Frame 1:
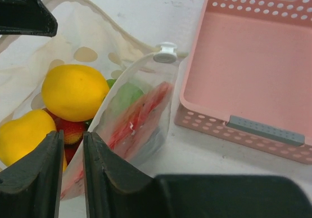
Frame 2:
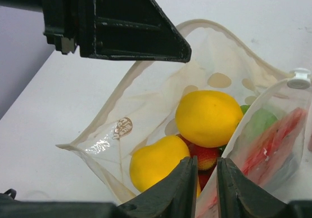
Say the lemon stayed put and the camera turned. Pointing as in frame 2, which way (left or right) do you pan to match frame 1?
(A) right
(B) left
(A) right
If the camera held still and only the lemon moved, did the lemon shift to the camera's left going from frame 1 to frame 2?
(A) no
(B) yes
(A) no
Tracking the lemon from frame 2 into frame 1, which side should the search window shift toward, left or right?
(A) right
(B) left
(B) left
